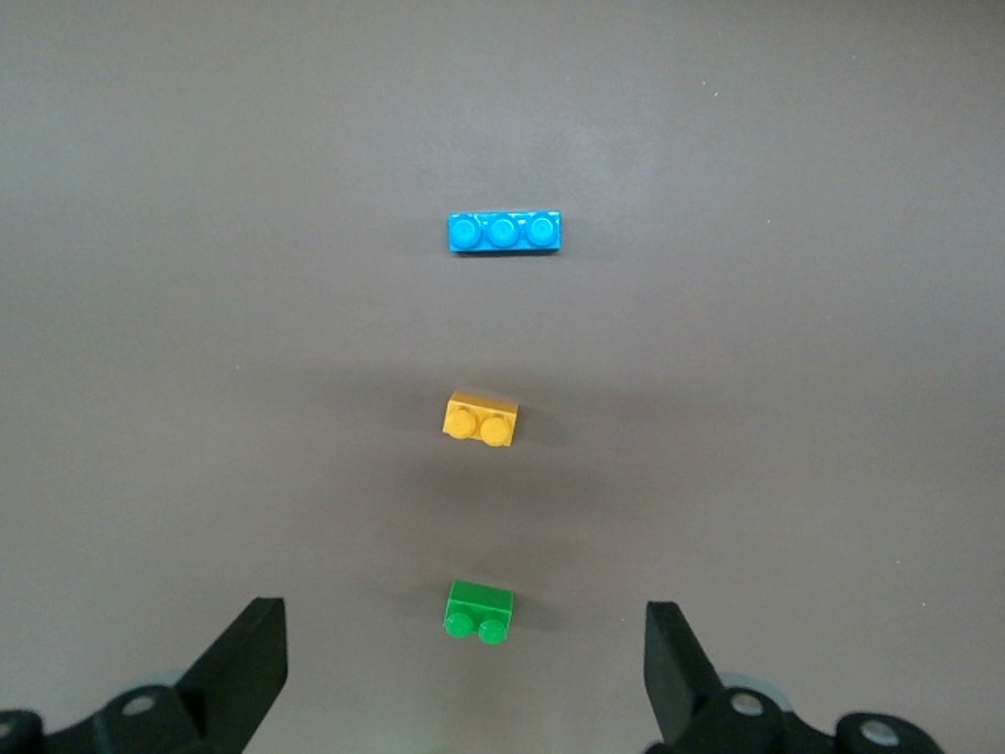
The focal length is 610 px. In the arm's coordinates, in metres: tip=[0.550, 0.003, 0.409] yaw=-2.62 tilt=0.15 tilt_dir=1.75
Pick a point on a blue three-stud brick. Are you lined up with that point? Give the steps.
Blue three-stud brick: at (473, 231)
Going straight down, the gripper lands at: (517, 350)
Offset right in the image: about -0.032 m
Offset up in the image: about 0.106 m
Image right, in the arm's axes = (cos(yaw), sin(yaw)) = (cos(-2.62), sin(-2.62)) = (-0.867, -0.498)
Image up, in the arm's axes = (-sin(yaw), cos(yaw)) = (0.498, -0.867)
Move = offset right * image right + offset up * image up = -0.032 * (-0.867, -0.498) + 0.106 * (0.498, -0.867) = (0.081, -0.076) m
New position = tip + move = (0.550, 0.003) + (0.081, -0.076) = (0.631, -0.073) m
Distance to move = sqrt(0.081^2 + (-0.076)^2) = 0.111 m
Lined up (within 0.02 m)? 0.111 >= 0.02, so no
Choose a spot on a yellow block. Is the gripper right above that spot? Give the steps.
Yellow block: at (476, 417)
Going straight down, the gripper lands at: (517, 350)
Offset right in the image: about -0.037 m
Offset up in the image: about -0.054 m
Image right, in the arm's axes = (cos(yaw), sin(yaw)) = (cos(-2.62), sin(-2.62)) = (-0.867, -0.498)
Image up, in the arm's axes = (-sin(yaw), cos(yaw)) = (0.498, -0.867)
Move = offset right * image right + offset up * image up = -0.037 * (-0.867, -0.498) + (-0.054) * (0.498, -0.867) = (0.005, 0.065) m
New position = tip + move = (0.550, 0.003) + (0.005, 0.065) = (0.555, 0.068) m
Distance to move = sqrt(0.005^2 + 0.065^2) = 0.065 m
Lined up (within 0.02 m)? 0.065 >= 0.02, so no
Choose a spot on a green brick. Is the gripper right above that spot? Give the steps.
Green brick: at (479, 608)
Going straight down, the gripper lands at: (517, 350)
Offset right in the image: about -0.040 m
Offset up in the image: about -0.242 m
Image right, in the arm's axes = (cos(yaw), sin(yaw)) = (cos(-2.62), sin(-2.62)) = (-0.867, -0.498)
Image up, in the arm's axes = (-sin(yaw), cos(yaw)) = (0.498, -0.867)
Move = offset right * image right + offset up * image up = -0.040 * (-0.867, -0.498) + (-0.242) * (0.498, -0.867) = (-0.086, 0.230) m
New position = tip + move = (0.550, 0.003) + (-0.086, 0.230) = (0.464, 0.233) m
Distance to move = sqrt((-0.086)^2 + 0.230^2) = 0.246 m
Lined up (within 0.02 m)? 0.246 >= 0.02, so no
